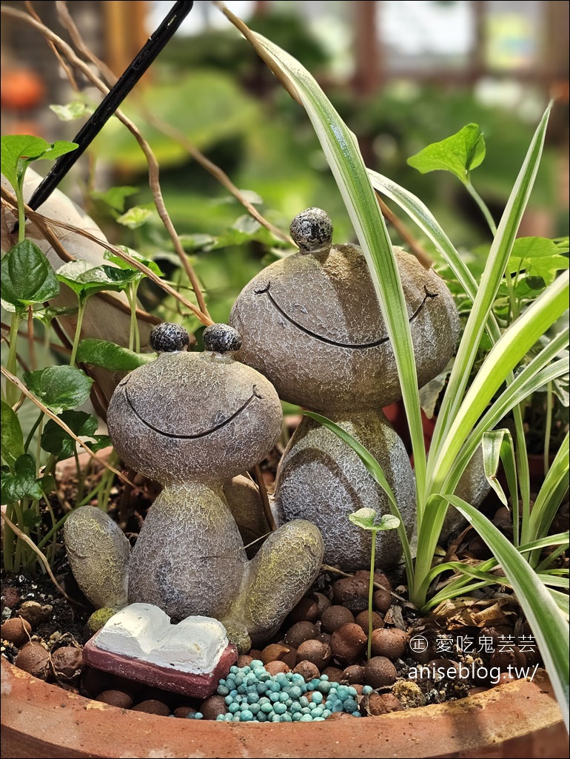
(1) The stone frog figurine at (339,378) — how wide is it in reality? Round it.
Solution: about 9 cm
(2) Along its longest axis, how long is the stone frog figurine at (339,378)? Round it.
Solution: about 16 cm
(3) How long is the green seedling at (372,527) please? Round it.
Solution: about 6 cm
